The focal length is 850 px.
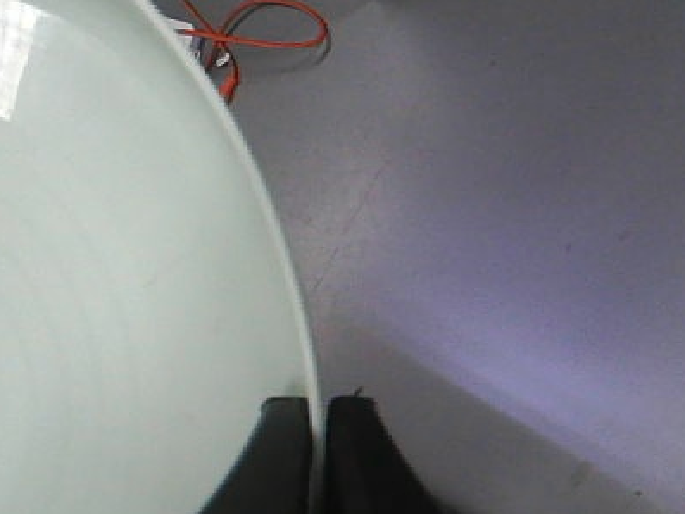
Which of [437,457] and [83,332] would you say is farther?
[437,457]

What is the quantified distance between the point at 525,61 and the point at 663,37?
0.171m

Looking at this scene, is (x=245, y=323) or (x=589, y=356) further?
(x=589, y=356)

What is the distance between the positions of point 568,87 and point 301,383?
3.492ft

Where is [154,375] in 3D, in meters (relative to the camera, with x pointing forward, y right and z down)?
(0.142, -0.031, 0.020)

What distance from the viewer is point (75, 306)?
0.146 metres

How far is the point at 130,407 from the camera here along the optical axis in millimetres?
143

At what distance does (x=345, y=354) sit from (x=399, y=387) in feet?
0.285

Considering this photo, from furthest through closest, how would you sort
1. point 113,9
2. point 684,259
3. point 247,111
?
point 247,111
point 684,259
point 113,9

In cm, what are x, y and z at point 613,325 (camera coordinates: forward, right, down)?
(104.5, 32.7, 8.2)

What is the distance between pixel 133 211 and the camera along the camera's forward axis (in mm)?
144

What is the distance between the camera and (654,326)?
1.031 meters

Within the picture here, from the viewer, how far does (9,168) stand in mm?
149

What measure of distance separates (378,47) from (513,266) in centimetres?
38.2

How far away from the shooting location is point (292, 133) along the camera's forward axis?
4.114 ft

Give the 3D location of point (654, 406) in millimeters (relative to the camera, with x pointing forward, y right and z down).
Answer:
(1016, 365, 175)

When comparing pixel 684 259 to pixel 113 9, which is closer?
pixel 113 9

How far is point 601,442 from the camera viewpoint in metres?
1.027

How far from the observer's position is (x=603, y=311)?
1.053 meters

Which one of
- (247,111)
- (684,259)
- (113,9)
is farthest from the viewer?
(247,111)

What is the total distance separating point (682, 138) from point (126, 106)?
1.034 metres

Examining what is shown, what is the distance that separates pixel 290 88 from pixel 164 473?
1169 millimetres

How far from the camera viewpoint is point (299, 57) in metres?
1.277
